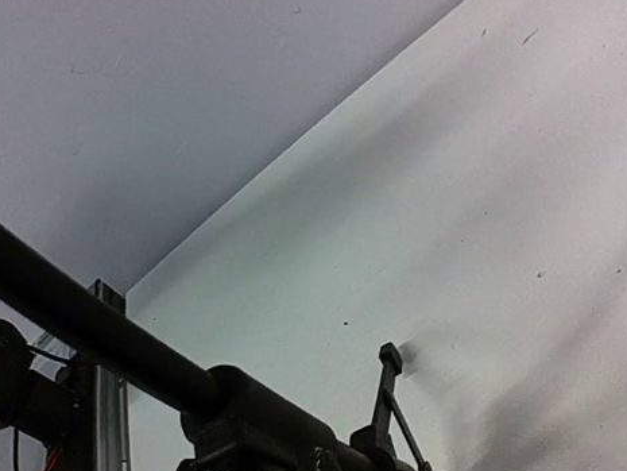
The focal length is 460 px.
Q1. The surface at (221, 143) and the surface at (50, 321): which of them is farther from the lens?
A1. That would be the surface at (221, 143).

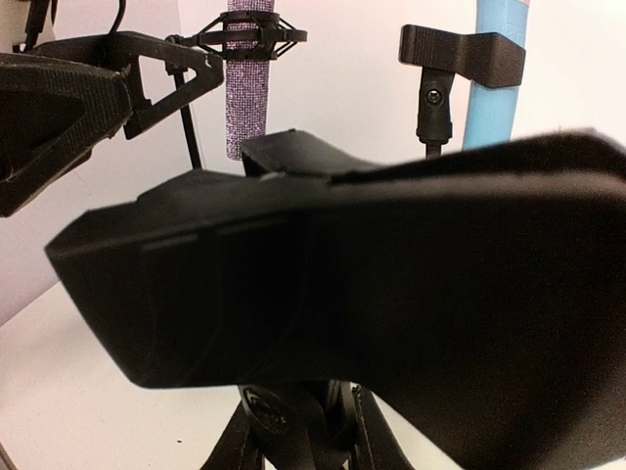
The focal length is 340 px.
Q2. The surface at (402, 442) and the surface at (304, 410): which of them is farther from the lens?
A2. That would be the surface at (402, 442).

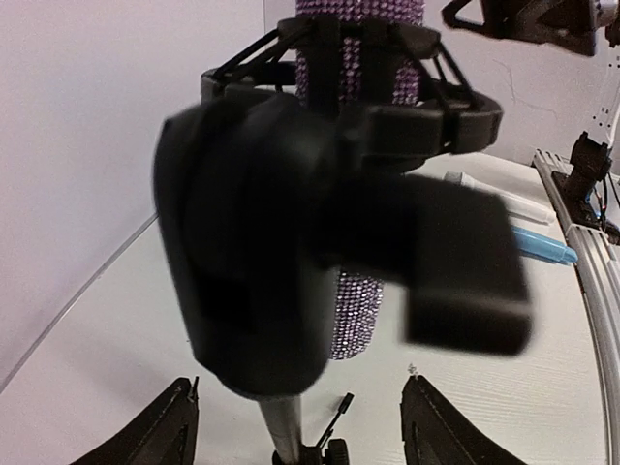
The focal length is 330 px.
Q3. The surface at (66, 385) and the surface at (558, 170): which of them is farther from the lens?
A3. That would be the surface at (558, 170).

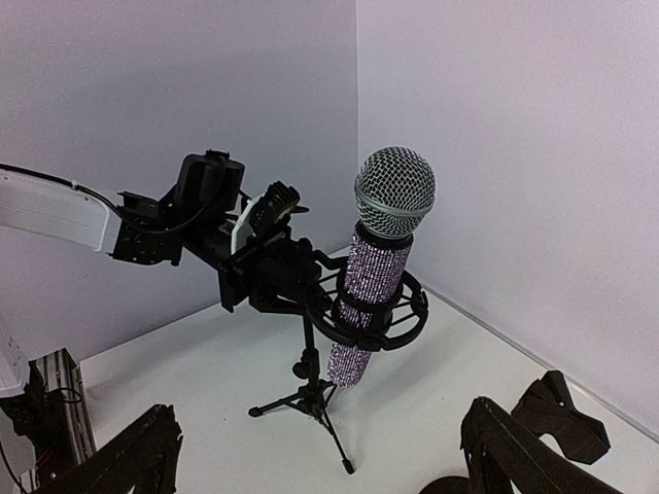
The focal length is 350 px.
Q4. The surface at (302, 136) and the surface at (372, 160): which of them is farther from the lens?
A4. That would be the surface at (302, 136).

